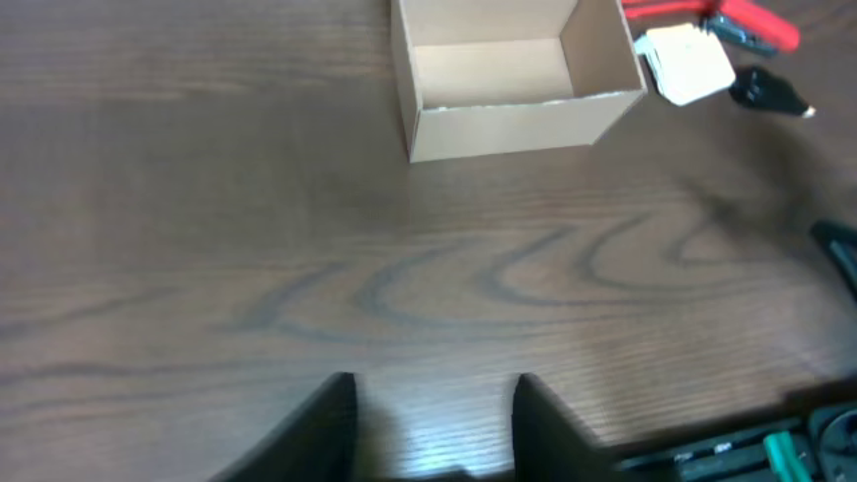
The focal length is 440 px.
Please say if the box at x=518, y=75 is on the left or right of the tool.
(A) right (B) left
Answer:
A
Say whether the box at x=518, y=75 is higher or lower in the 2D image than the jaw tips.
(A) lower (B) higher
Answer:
B
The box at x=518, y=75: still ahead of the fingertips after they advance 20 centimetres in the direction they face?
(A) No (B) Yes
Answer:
B
